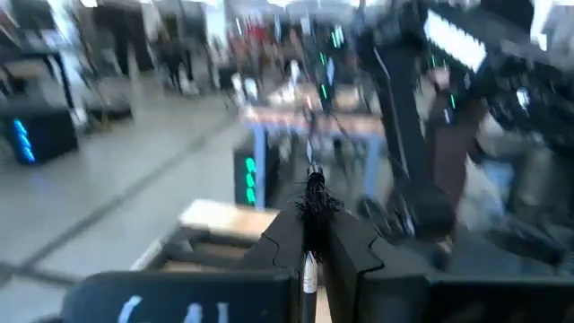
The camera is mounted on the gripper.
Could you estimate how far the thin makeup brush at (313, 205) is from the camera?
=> 10 cm
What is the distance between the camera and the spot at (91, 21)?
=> 338 cm
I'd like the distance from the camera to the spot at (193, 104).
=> 449 cm
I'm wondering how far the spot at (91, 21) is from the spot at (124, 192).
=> 252 cm
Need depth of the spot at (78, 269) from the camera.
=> 145 cm
